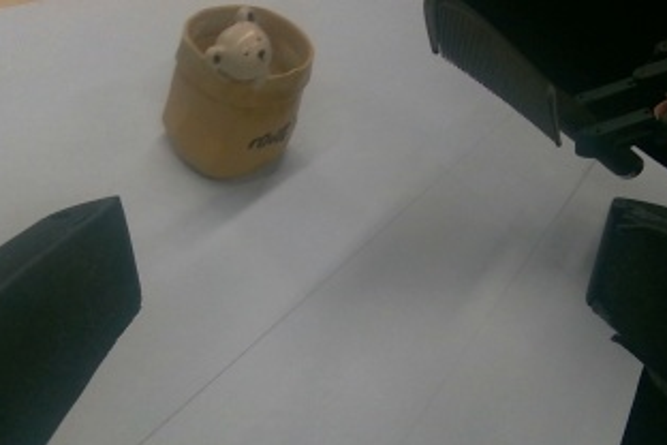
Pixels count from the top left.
How far should the jaws open to grab the small cream figurine in cm? Use a full sentence.
=> The estimated width of the small cream figurine is 2.8 centimeters.
the small cream figurine or the tan cup nearer to camera
Use a full sentence.
=> When the small cream figurine and the tan cup are compared by distance to the camera, the closer is the small cream figurine.
